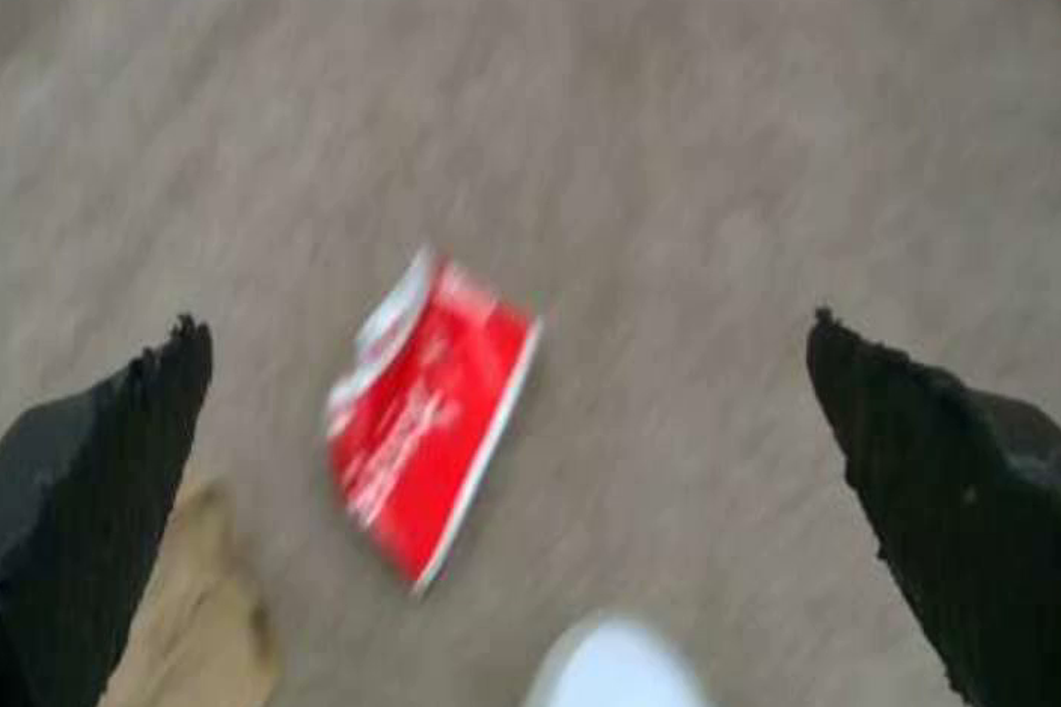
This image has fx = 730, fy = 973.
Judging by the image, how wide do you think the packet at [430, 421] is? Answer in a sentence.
The true width of the packet at [430, 421] is 95mm.
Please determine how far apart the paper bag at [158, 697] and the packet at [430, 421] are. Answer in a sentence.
As the crow flies, the paper bag at [158, 697] to the packet at [430, 421] is 174mm.
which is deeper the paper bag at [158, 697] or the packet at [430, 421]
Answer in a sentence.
Between the paper bag at [158, 697] and the packet at [430, 421], the more distant from the lens is the packet.
